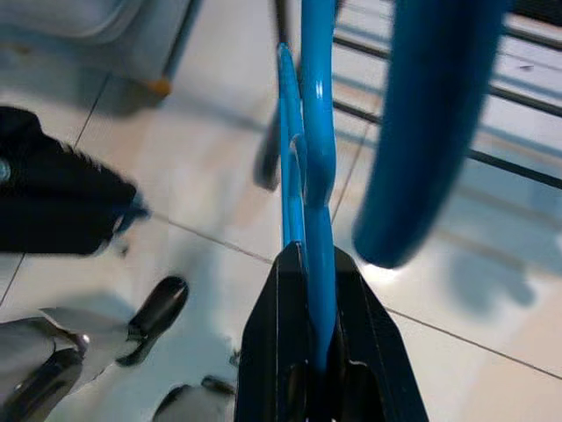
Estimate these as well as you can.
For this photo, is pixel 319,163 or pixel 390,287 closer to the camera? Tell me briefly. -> Closer: pixel 319,163
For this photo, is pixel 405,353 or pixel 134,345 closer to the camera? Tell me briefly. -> Closer: pixel 405,353
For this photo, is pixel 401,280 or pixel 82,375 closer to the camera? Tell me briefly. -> Closer: pixel 82,375
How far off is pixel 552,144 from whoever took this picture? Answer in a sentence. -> The camera is 63.2 centimetres from pixel 552,144.
